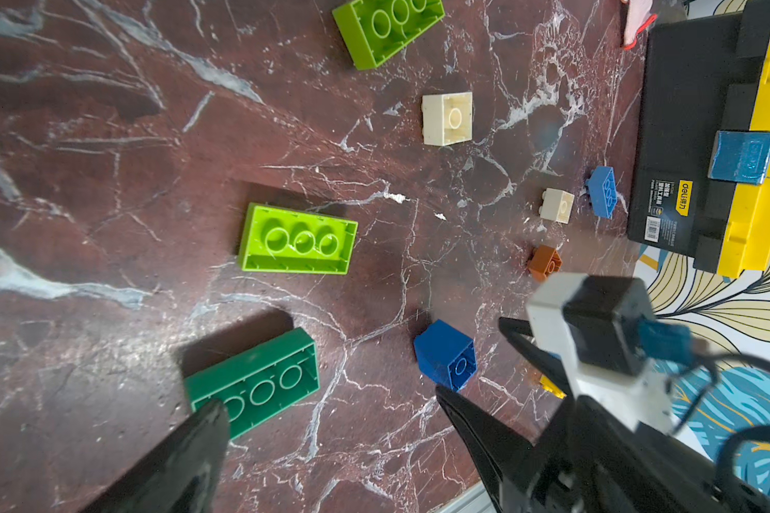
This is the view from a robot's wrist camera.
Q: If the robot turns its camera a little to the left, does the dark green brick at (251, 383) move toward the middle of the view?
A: yes
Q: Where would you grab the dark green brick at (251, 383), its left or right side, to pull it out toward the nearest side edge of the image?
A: left
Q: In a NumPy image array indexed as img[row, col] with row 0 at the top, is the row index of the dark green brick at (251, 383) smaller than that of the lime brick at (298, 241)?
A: no
